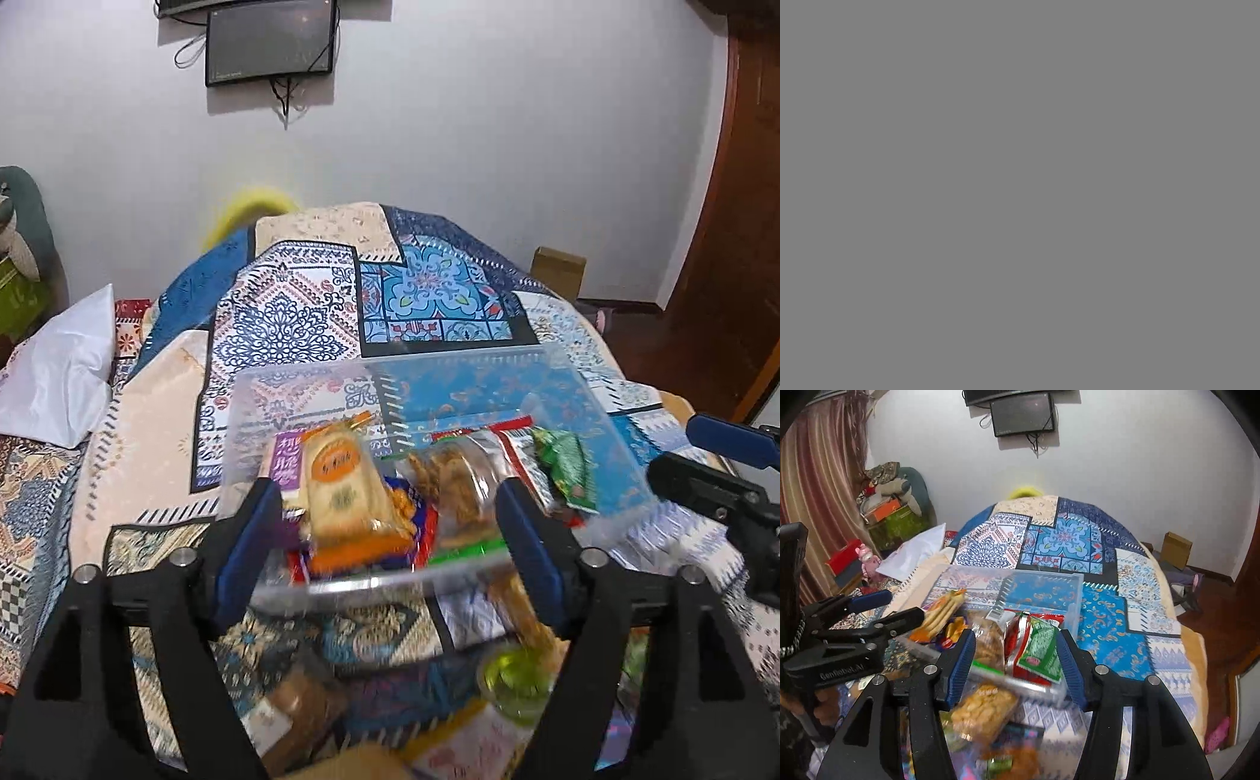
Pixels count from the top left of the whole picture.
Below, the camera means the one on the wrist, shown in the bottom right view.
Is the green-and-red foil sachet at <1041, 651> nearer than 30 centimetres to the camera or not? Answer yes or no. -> yes
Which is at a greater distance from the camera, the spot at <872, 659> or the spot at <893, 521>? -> spot at <893, 521>
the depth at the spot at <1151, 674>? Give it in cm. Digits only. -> 18.0
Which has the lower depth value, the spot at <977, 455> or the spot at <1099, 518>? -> spot at <1099, 518>
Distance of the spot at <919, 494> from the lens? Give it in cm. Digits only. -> 130.2
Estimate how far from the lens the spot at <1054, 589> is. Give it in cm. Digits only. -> 32.9
